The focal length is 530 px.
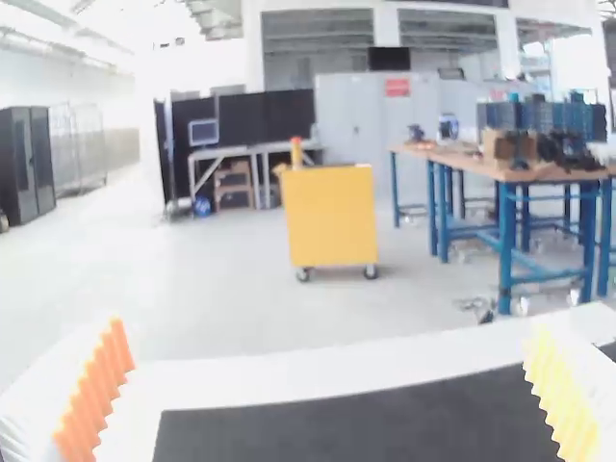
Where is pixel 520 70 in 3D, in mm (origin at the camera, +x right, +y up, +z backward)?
(2969, 2678, -7519)

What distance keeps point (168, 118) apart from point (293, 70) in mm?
2179

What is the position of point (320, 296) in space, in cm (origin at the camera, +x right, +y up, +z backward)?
(-8.4, -43.2, -407.6)

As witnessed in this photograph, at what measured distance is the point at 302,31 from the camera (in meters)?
8.091

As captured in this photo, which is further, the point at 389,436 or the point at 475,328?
the point at 475,328

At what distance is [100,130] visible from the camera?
9.056 m

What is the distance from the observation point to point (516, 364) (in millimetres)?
1049

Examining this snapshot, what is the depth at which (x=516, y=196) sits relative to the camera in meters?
3.127

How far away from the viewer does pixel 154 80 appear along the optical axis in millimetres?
8217

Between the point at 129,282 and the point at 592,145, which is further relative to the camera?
the point at 129,282

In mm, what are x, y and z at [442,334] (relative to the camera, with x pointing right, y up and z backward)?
(269, -229, -1259)

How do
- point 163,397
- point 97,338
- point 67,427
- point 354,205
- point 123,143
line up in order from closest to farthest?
point 67,427
point 97,338
point 163,397
point 354,205
point 123,143

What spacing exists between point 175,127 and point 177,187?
933mm

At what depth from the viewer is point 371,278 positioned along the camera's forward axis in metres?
4.403

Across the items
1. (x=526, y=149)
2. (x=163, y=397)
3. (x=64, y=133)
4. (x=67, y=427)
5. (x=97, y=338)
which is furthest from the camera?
(x=64, y=133)

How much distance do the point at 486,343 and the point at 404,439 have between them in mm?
432

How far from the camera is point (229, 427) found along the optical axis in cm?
88.2

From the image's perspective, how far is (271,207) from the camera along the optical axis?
7580 millimetres

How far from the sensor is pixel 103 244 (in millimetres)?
6052

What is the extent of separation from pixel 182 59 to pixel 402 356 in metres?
8.145

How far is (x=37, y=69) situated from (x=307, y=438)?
28.347ft

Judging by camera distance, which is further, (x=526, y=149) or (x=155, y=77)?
(x=155, y=77)

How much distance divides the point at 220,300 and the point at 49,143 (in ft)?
18.606
